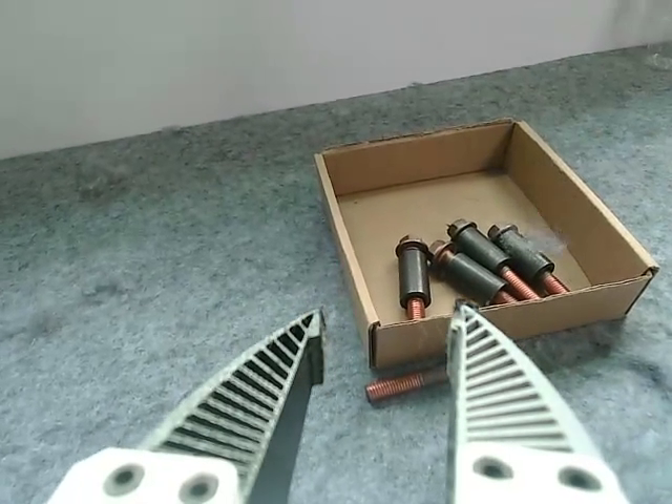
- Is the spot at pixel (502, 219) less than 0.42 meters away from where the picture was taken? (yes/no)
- yes
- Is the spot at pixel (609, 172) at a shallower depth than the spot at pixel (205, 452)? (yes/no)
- no
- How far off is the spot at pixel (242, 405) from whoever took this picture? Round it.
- 0.09 meters
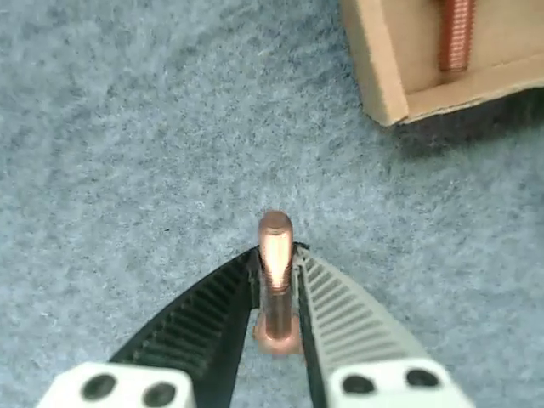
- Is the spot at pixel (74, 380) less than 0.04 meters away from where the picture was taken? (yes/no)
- no
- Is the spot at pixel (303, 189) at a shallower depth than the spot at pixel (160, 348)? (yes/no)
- no
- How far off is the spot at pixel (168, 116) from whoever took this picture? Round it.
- 0.15 meters
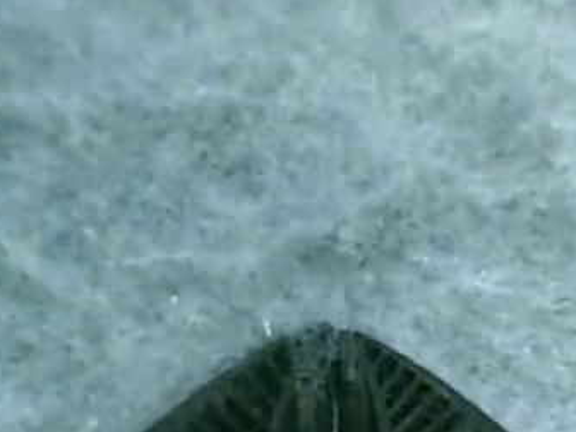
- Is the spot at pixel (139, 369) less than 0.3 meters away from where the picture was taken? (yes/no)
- yes
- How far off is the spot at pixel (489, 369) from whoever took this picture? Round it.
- 0.12 meters
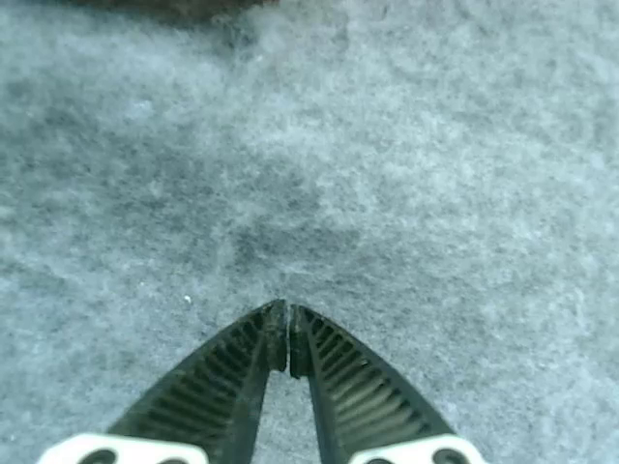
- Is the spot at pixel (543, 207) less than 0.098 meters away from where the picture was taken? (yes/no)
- no
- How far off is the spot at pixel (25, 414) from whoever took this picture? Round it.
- 0.11 meters
